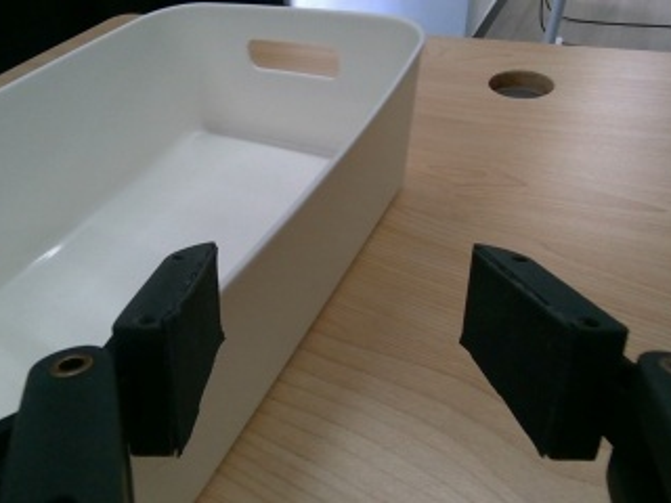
whats closer to the camera the point at (651, 143) or the point at (556, 273)
Tell me briefly.
That's the point at (556, 273).

Looking at this photo, what's the depth of the point at (244, 86)? No need to be exact. Tell me briefly.
Somewhere near 329 mm.

Camera-to-point at (160, 40) range? No need to be exact. Tell me briefly.
I'd say 309 mm.

Which lies at a shorter distance from the camera: the point at (177, 36) or the point at (560, 311)? Tell me briefly.
Pretty sure it's the point at (560, 311).

How far from the camera would you say the point at (152, 439) is? No need to be exact. Tell me briefly.
It's about 70 mm away.

I'd like to know the distance between the point at (244, 86) and the point at (560, 311). No need to be exact. Tell me briefly.
It's about 303 mm.

